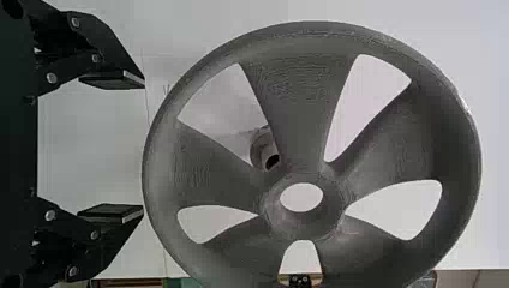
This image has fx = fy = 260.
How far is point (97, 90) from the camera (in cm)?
40.4
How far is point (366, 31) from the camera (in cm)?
17.3
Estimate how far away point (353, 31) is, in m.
0.17
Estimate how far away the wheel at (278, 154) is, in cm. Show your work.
Physical size ~ 27.0 cm
Edges: (144, 154), (479, 154)
Size in the image = 479 - 144 = 335 px
Distance = focal length * physical size / size in the image = 260 * 27.0 / 335 = 21.0 cm
